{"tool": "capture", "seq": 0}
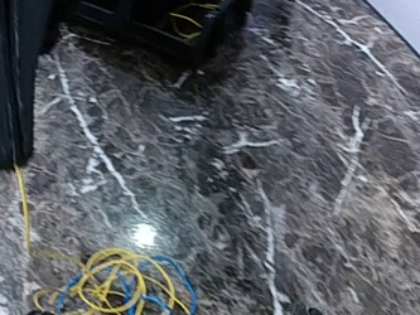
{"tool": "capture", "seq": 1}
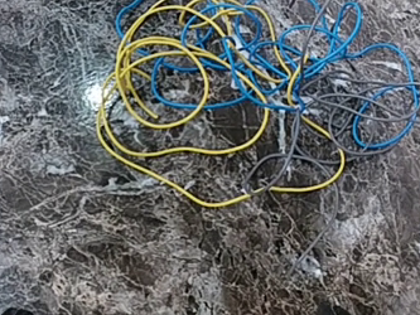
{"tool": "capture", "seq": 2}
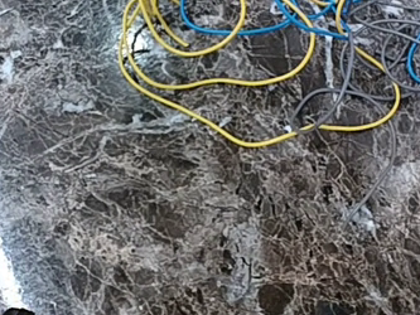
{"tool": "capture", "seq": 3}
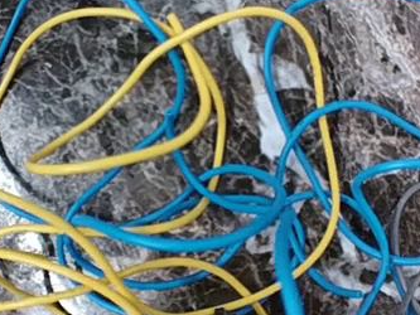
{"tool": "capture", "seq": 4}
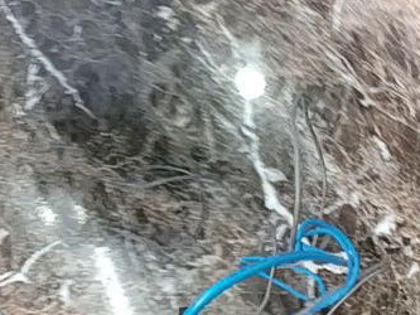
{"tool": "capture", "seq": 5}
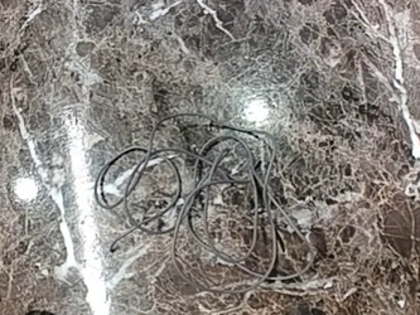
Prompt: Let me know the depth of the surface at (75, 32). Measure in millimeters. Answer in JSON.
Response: {"result_mm": 337}

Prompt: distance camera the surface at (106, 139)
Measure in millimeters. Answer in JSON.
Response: {"result_mm": 291}

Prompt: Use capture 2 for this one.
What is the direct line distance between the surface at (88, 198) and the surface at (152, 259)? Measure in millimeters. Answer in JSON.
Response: {"result_mm": 40}

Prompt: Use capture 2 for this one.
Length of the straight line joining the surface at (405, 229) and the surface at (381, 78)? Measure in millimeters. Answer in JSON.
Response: {"result_mm": 78}

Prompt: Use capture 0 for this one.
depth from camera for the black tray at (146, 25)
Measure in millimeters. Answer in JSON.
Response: {"result_mm": 516}

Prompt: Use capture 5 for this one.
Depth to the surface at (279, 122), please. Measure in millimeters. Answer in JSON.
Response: {"result_mm": 274}

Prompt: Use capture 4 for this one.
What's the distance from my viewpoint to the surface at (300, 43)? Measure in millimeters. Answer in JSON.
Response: {"result_mm": 282}

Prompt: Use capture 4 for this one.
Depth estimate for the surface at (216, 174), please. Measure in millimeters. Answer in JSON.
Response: {"result_mm": 277}

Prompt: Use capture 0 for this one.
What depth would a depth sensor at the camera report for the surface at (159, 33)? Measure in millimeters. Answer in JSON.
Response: {"result_mm": 513}

